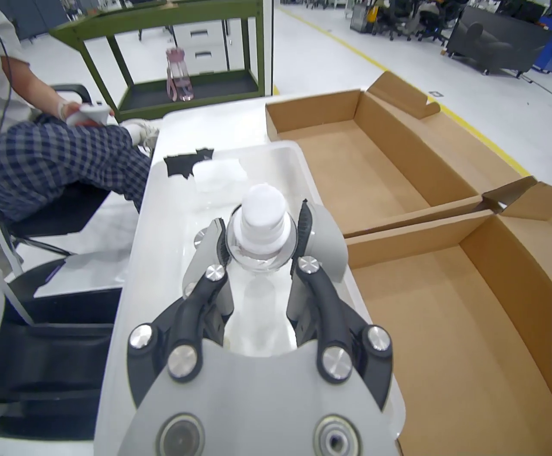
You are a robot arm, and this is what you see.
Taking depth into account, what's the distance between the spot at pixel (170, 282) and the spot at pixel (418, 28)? ~4936 mm
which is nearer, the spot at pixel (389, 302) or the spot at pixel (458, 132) the spot at pixel (389, 302)
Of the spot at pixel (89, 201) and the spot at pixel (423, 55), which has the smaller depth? the spot at pixel (89, 201)
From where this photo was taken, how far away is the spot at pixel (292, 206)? ~330 mm
